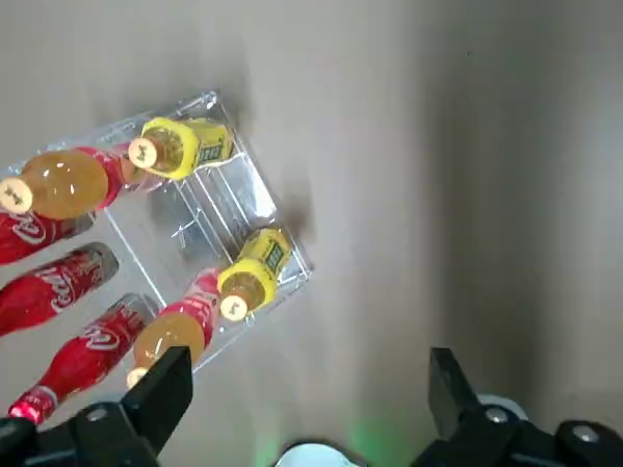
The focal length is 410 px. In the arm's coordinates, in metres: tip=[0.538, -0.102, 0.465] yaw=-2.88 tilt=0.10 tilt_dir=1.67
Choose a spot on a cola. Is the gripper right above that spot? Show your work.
Cola: pixel (43, 292)
Going straight down, the gripper lands at: (339, 188)
Gap right in the image ≈ -0.272 m
Gap up in the image ≈ -0.062 m
Image right, in the arm's axes = (cos(yaw), sin(yaw)) = (cos(-2.88), sin(-2.88)) = (-0.966, -0.259)
Image up, in the arm's axes = (-sin(yaw), cos(yaw)) = (0.259, -0.966)
Move = gap right · image right + gap up · image up = -0.272 · (-0.966, -0.259) + (-0.062) · (0.259, -0.966) = (0.247, 0.130) m
Goal = tip + move = (0.538, -0.102) + (0.247, 0.130) = (0.785, 0.028) m
Distance to move = √(0.247² + 0.130²) = 0.279 m
Lined up (within 0.02 m)? 0.279 ≥ 0.02, so no
